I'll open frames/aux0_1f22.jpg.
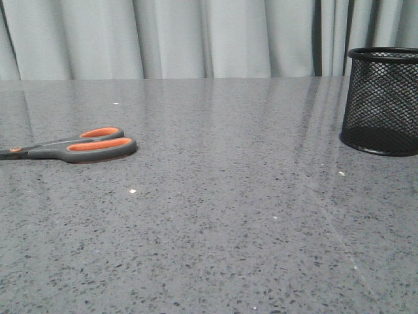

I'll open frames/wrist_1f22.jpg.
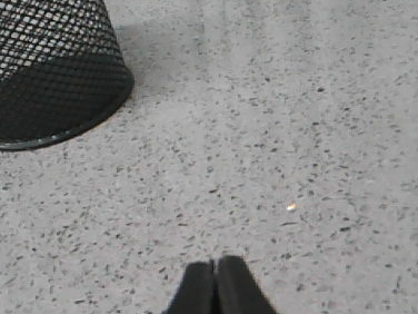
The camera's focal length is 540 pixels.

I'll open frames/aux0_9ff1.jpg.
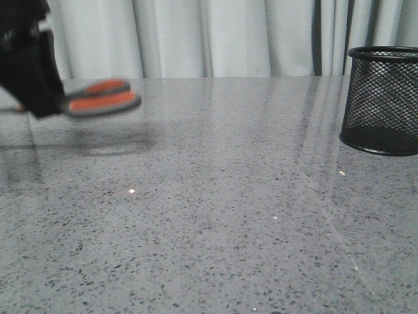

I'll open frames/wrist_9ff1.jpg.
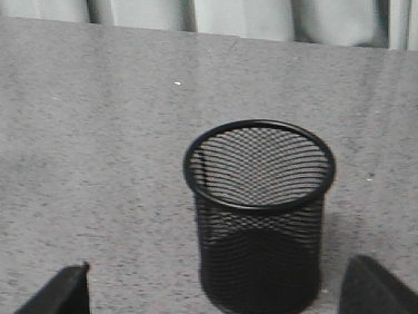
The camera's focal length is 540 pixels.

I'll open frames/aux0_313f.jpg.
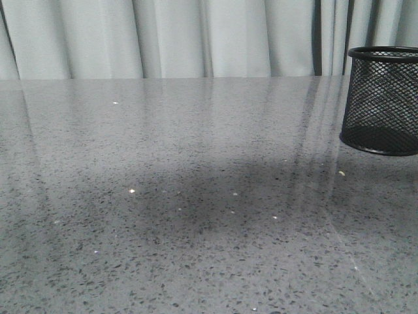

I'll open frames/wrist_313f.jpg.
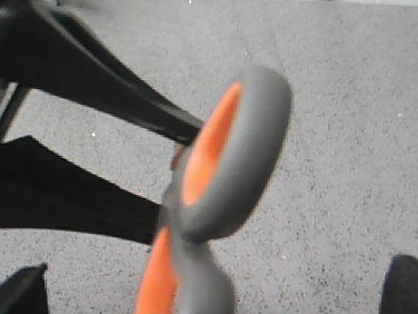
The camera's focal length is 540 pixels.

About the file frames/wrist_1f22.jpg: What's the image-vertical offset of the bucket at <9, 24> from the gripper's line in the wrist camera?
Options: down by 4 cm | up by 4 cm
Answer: up by 4 cm
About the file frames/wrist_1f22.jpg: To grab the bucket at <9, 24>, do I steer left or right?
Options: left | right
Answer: left
